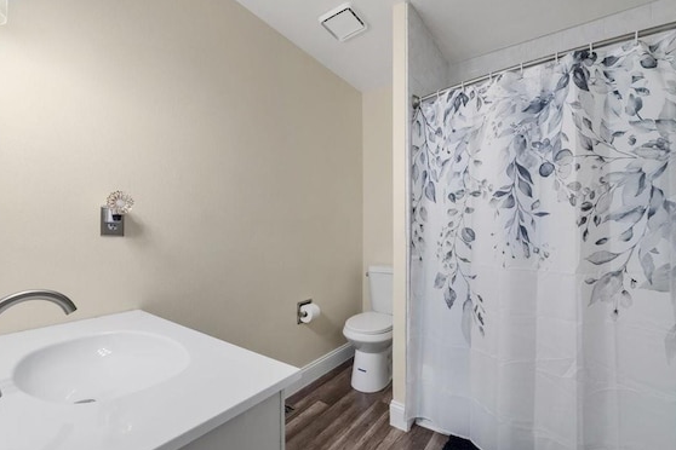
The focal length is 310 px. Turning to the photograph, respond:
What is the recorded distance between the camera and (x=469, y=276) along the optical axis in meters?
1.47

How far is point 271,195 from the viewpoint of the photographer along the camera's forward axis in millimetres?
1834

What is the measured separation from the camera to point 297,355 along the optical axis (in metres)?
1.99

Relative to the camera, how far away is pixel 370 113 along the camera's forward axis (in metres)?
2.62

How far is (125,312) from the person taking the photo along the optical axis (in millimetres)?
1191

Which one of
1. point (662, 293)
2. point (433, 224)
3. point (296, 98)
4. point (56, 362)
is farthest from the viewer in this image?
point (296, 98)

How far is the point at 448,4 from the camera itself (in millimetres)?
1707

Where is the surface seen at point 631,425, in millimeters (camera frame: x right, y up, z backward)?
(1070, -731, -1119)

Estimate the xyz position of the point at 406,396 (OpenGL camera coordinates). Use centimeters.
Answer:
(36, -90, -160)

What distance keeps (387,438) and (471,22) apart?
7.76 ft

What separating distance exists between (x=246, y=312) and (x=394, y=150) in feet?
3.95

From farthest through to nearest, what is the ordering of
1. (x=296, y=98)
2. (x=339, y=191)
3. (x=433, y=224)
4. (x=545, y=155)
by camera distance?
(x=339, y=191), (x=296, y=98), (x=433, y=224), (x=545, y=155)

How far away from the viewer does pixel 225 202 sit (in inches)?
62.8

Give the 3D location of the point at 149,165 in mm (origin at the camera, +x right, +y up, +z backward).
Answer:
(-797, 252, -1296)

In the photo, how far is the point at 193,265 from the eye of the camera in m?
1.45

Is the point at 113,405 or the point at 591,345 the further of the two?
the point at 591,345

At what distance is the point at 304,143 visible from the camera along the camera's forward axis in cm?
205

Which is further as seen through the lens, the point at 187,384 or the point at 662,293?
the point at 662,293

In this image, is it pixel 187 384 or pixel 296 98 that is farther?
pixel 296 98

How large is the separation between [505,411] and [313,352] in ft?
3.92

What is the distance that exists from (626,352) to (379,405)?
1.22 metres

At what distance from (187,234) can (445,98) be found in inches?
56.3

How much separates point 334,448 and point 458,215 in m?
1.28
